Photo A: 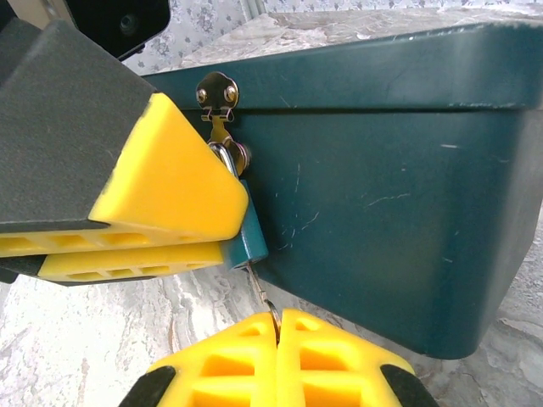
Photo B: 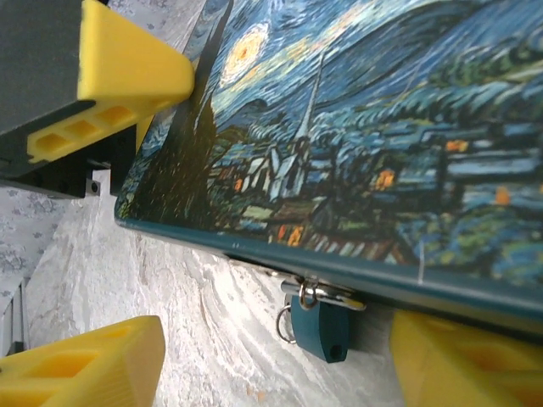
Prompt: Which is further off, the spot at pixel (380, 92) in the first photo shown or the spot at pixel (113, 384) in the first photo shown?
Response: spot at pixel (113, 384) in the first photo shown

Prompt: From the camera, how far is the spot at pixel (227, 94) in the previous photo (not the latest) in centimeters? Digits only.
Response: 10.6

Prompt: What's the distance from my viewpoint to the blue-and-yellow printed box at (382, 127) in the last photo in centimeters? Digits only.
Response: 5.3

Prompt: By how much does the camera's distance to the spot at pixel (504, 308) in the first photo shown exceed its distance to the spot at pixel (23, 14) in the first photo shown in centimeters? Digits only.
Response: 6.9

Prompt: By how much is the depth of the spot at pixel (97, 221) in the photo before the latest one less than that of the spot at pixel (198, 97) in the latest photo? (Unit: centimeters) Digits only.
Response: 5.2

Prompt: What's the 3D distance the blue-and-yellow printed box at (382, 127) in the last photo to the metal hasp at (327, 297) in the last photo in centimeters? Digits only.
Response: 5.1

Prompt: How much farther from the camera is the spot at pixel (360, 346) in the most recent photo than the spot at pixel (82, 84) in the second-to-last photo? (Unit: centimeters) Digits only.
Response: 5.7

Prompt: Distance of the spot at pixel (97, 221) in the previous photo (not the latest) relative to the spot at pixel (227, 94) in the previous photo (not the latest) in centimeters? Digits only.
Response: 6.1

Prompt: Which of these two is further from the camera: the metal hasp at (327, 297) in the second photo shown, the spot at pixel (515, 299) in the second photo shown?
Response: metal hasp at (327, 297) in the second photo shown

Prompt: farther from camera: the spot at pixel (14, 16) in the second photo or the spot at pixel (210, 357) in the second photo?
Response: spot at pixel (210, 357) in the second photo

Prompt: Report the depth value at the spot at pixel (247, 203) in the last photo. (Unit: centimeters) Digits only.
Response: 7.0

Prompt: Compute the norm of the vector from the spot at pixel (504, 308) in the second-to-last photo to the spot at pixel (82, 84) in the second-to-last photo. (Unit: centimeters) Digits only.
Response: 19.0

